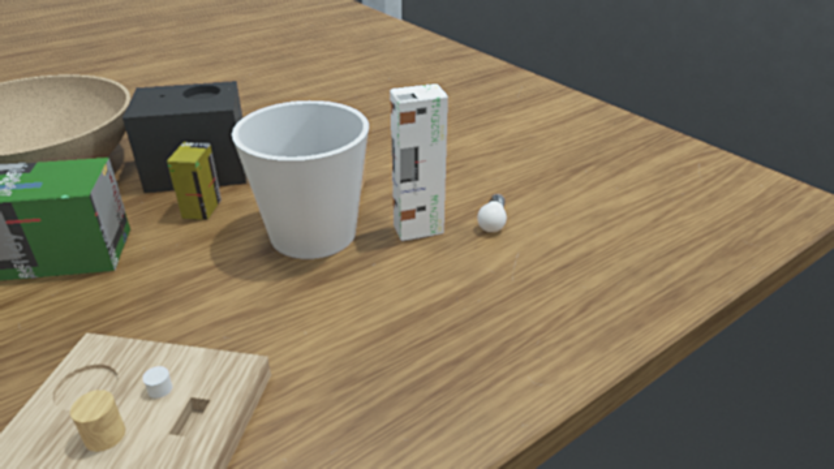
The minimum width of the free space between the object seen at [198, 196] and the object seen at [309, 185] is 4.4 centimeters.
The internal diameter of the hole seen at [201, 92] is 3.0 centimeters.
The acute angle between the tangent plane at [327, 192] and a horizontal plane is 81 degrees.
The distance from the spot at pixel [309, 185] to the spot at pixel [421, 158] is 7.8 centimeters.
